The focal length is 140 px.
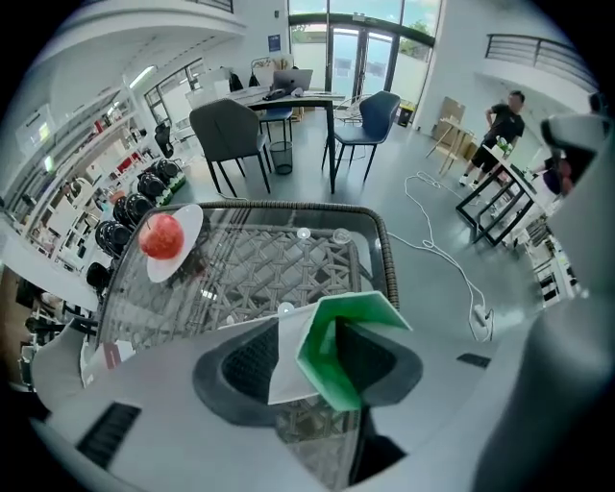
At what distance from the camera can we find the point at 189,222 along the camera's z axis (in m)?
0.242

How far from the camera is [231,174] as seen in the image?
4.884ft

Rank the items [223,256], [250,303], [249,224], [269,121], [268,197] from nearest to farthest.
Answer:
[250,303], [223,256], [249,224], [268,197], [269,121]

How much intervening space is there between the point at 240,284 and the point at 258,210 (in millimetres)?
140

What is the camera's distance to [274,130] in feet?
7.072

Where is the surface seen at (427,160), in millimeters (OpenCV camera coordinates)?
(1903, -1386, 1719)

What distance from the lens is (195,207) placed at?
0.256m

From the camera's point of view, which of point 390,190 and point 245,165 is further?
point 245,165

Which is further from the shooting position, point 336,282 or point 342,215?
point 342,215

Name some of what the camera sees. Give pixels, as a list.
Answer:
- cup (321,361)

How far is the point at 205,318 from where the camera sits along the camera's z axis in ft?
0.596

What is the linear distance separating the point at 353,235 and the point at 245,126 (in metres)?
0.951

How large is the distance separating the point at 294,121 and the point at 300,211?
11.192 ft

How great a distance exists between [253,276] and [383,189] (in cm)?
150.0

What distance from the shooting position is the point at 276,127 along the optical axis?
2.241 metres

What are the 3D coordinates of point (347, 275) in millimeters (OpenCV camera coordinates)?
(61, 42, 215)

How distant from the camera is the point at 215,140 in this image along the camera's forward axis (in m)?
0.712

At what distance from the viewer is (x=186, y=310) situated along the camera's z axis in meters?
0.184
